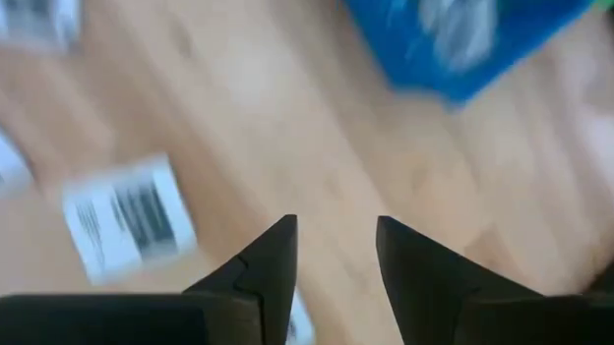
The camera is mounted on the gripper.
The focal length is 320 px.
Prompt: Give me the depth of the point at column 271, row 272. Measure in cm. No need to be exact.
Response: 7 cm.

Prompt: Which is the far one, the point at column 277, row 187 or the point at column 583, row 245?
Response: The point at column 583, row 245.

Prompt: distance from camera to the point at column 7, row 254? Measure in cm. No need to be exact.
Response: 16 cm.

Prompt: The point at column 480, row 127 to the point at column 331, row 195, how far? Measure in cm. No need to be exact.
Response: 13 cm.

